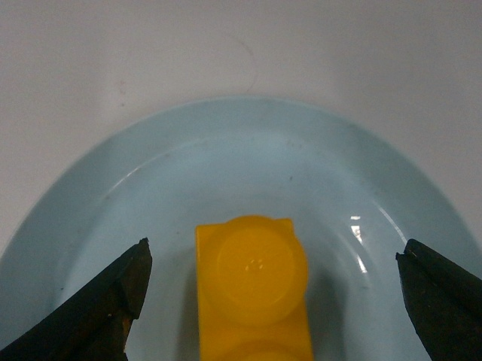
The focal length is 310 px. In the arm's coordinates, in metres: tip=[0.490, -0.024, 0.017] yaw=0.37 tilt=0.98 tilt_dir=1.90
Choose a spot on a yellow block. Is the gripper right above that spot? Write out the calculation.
Yellow block: at (252, 289)
Going straight down, the gripper lands at: (274, 257)
Gap right in the picture ~ -0.008 m
Gap up in the picture ~ -0.013 m
Picture right, in the arm's axes = (cos(yaw), sin(yaw)) = (cos(0.37), sin(0.37)) = (0.932, 0.362)
Picture up, in the arm's axes = (-sin(yaw), cos(yaw)) = (-0.362, 0.932)
Move = gap right * picture right + gap up * picture up = -0.008 * (0.932, 0.362) + (-0.013) * (-0.362, 0.932) = (-0.003, -0.015) m
Target = tip + move = (0.490, -0.024) + (-0.003, -0.015) = (0.487, -0.039) m
Distance to move = sqrt((-0.003)**2 + (-0.015)**2) = 0.015 m
Lined up (within 0.02 m)? 0.015 < 0.02, so yes
